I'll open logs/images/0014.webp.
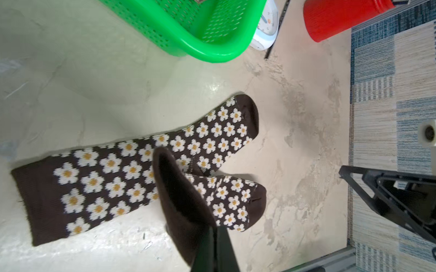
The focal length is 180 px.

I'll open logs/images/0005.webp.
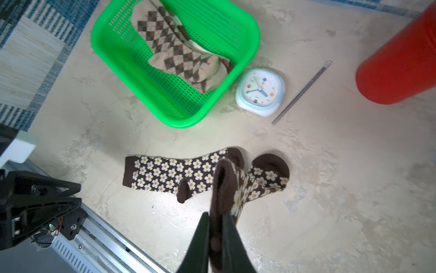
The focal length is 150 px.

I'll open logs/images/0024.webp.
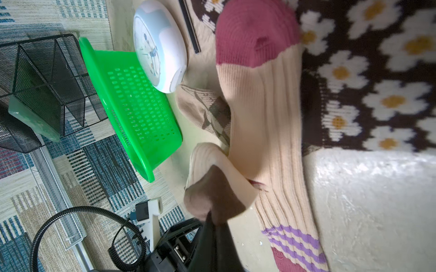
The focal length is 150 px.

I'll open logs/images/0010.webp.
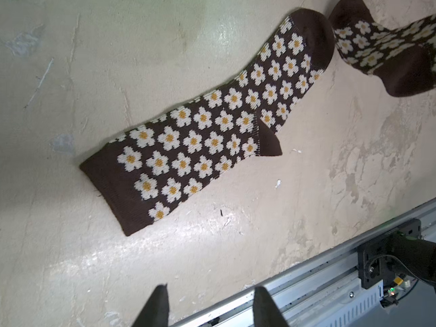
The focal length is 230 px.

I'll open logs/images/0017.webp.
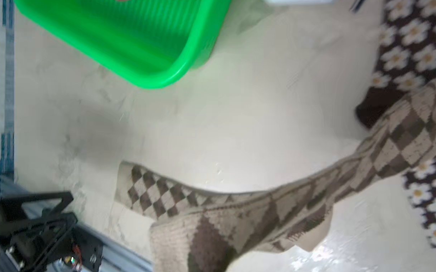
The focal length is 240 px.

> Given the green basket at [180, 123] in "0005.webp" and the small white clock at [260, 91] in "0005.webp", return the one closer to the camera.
green basket
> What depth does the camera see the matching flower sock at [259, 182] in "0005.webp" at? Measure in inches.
12.7
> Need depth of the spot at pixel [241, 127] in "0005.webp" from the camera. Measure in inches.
14.6
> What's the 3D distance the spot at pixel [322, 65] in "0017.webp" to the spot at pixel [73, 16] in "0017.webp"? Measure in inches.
16.0
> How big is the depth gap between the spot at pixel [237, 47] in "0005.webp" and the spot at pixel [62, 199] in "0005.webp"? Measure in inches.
5.4
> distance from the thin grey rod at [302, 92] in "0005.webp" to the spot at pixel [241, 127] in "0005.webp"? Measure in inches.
6.2
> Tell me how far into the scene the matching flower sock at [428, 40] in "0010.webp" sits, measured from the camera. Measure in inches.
8.3
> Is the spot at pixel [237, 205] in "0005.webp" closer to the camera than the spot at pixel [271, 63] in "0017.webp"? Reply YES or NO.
YES.
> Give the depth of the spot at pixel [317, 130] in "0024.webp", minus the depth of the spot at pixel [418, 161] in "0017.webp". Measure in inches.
-5.5
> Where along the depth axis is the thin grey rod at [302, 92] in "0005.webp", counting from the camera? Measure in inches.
14.0
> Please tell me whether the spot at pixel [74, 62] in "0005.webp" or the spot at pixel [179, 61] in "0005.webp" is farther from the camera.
spot at pixel [74, 62] in "0005.webp"
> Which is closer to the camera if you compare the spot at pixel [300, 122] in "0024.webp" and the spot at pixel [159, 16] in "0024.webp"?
spot at pixel [300, 122] in "0024.webp"
